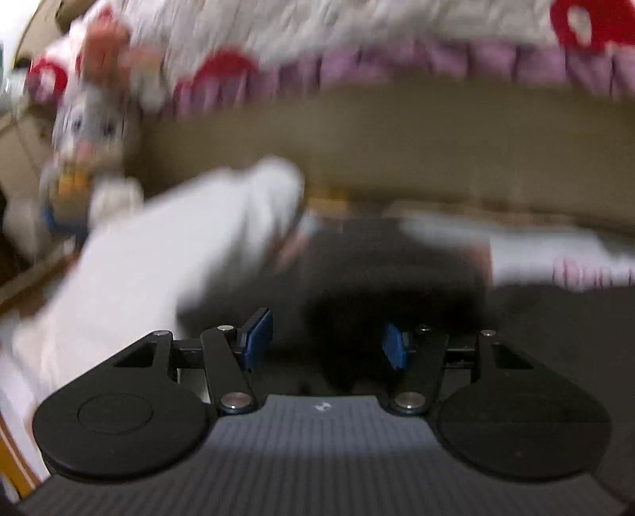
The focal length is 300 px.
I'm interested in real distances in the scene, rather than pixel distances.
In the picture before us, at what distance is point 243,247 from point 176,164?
355 millimetres

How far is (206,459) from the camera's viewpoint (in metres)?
0.042

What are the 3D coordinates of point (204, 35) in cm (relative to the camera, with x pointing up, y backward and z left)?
(32.1, -33.8, 17.3)

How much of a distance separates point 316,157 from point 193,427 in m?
0.414

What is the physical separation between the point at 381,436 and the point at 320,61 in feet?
1.182

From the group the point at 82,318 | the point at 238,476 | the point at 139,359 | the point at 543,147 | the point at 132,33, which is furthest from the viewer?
the point at 132,33

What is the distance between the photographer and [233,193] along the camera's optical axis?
36.5 centimetres

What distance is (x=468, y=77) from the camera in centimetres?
26.1

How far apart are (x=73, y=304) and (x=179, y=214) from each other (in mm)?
173

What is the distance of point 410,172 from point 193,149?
396 mm

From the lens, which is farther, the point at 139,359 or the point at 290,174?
the point at 290,174

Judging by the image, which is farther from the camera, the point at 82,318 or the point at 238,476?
the point at 82,318

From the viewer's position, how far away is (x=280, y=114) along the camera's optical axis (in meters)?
0.395

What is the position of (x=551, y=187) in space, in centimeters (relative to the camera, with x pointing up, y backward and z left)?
(7.8, -29.0, -30.5)

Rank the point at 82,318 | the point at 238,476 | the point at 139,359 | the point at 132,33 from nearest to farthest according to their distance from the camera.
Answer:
1. the point at 238,476
2. the point at 139,359
3. the point at 82,318
4. the point at 132,33

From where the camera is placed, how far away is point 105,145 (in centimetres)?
43.9

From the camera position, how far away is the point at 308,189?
472 millimetres

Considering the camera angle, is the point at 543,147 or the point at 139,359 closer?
the point at 139,359

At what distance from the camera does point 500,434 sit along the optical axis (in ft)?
0.144

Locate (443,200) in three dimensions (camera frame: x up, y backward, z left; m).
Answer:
(0.064, -0.381, -0.174)

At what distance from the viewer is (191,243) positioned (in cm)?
28.8

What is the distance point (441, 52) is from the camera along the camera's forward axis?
0.802 feet

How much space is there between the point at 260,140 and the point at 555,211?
1.490 feet
